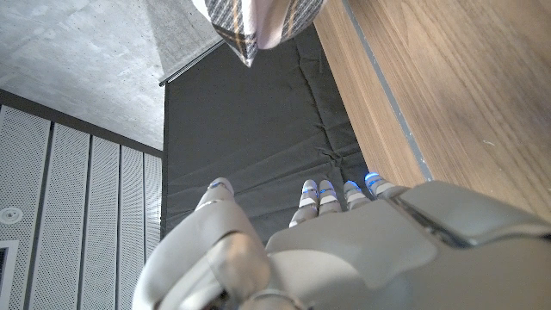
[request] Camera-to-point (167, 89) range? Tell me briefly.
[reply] It's about 1.091 m away.
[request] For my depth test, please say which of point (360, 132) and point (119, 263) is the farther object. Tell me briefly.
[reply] Point (119, 263), it's more distant.
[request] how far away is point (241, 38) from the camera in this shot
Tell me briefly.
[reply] 0.214 m.
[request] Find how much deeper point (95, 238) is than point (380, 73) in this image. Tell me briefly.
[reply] The gap is 0.869 m.
